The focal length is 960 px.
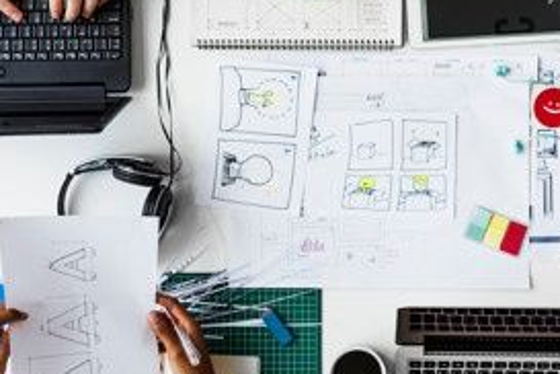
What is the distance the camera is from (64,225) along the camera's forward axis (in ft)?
4.12

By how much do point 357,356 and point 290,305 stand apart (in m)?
0.12

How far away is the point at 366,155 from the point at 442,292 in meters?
0.21

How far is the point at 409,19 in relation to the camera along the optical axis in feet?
4.37

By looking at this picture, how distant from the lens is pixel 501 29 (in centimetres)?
131

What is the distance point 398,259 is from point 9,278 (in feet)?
1.66

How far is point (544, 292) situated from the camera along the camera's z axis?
4.21ft

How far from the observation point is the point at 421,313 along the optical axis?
1.29m

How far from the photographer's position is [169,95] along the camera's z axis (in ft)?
4.46

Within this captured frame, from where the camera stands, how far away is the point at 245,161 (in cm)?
134

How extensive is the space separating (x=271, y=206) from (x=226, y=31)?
0.82 ft

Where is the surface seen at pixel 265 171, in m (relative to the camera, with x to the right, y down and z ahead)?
(-0.02, -0.02, 1.33)

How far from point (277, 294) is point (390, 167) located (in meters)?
0.23

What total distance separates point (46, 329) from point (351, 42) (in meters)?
0.56

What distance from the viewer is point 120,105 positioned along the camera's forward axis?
1334 millimetres

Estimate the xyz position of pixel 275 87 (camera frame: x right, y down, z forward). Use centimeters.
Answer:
(0, -14, 134)

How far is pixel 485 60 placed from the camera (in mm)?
1318

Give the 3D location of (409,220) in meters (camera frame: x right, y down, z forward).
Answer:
(0.18, 0.05, 1.30)
